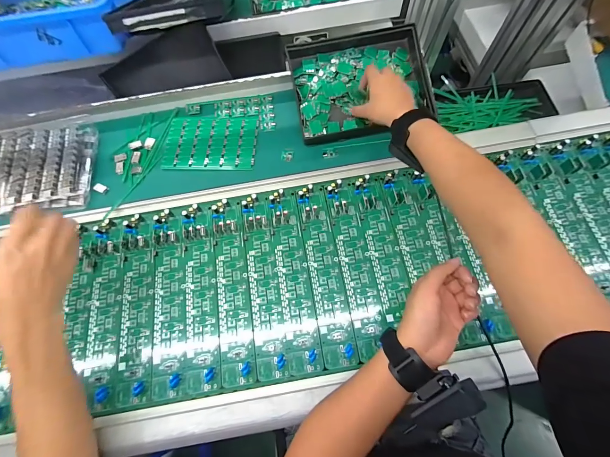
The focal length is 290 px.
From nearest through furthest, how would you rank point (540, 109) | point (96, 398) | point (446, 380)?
point (446, 380)
point (96, 398)
point (540, 109)

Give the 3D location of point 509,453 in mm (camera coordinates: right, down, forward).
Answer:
(316, 348, 451)

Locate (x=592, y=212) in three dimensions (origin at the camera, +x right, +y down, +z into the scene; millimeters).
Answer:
(450, -26, 457)

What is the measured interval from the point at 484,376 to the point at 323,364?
0.212 m

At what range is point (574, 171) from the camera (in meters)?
0.475

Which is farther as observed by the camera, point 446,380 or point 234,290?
point 234,290

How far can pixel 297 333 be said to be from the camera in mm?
415

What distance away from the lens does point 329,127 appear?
51.5 cm

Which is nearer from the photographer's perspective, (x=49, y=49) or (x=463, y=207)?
(x=463, y=207)

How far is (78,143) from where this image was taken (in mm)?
523

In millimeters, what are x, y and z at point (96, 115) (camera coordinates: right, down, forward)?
(-379, -205, 529)

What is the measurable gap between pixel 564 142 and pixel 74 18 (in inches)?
33.60

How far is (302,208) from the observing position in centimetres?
48.5

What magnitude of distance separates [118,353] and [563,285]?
0.528m

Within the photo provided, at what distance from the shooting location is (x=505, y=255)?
0.263 meters

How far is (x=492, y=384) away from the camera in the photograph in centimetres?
37.7

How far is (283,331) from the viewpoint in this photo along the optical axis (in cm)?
41.7

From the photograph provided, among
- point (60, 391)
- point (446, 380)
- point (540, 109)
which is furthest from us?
point (540, 109)

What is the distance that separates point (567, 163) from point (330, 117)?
399mm

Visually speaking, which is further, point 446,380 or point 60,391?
point 60,391

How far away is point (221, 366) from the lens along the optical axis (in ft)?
1.331

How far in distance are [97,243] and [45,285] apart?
135 mm

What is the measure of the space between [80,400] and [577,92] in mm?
971
